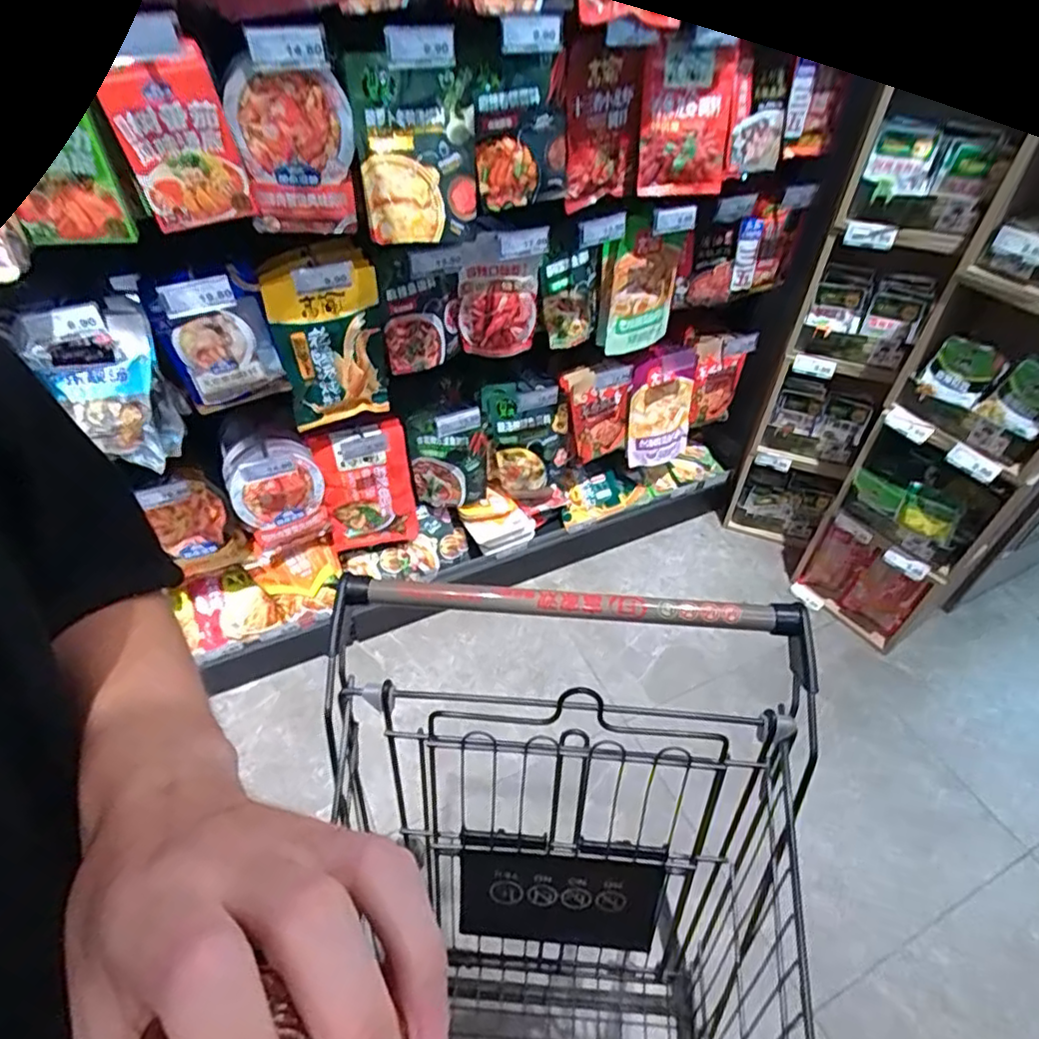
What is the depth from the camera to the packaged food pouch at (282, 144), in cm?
89.0
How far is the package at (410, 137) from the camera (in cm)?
91.1
